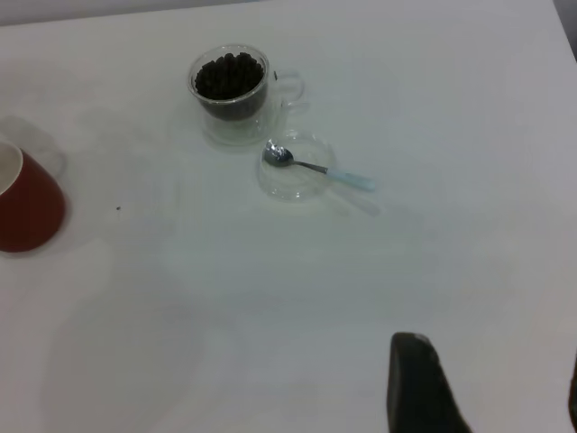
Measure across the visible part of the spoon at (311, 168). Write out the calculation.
True size ≈ 12.5 cm
Opposite edges: (265, 150), (371, 191)
Size in the image = √((371 − 265)² + (191 − 150)²) = 114 px
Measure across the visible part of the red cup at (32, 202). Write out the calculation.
True size ≈ 9.0 cm
Opposite edges: (32, 159), (32, 248)
Size in the image = 248 − 159 = 89 px
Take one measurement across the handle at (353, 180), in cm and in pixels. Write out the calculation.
True size ≈ 5.4 cm
Opposite edges: (326, 173), (375, 186)
Size in the image = √((375 − 326)² + (186 − 173)²) = 51 px
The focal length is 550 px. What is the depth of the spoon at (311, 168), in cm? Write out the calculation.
Distance = focal length × true size ÷ size in the image = 550 × 12.5 ÷ 114 = 60.3 cm
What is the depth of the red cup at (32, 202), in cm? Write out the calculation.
Distance = focal length × true size ÷ size in the image = 550 × 9.0 ÷ 89 = 55.6 cm
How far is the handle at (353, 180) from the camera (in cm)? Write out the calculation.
Distance = focal length × true size ÷ size in the image = 550 × 5.4 ÷ 51 = 58.2 cm
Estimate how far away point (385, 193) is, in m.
0.554
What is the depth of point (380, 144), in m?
0.587
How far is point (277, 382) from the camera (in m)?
0.468
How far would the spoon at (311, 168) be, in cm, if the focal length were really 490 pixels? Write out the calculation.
Distance = focal length × true size ÷ size in the image = 490 × 12.5 ÷ 114 = 53.7 cm
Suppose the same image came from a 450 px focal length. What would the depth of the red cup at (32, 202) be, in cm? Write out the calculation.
Distance = focal length × true size ÷ size in the image = 450 × 9.0 ÷ 89 = 45.5 cm
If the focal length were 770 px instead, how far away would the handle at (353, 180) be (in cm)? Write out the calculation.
Distance = focal length × true size ÷ size in the image = 770 × 5.4 ÷ 51 = 81.5 cm
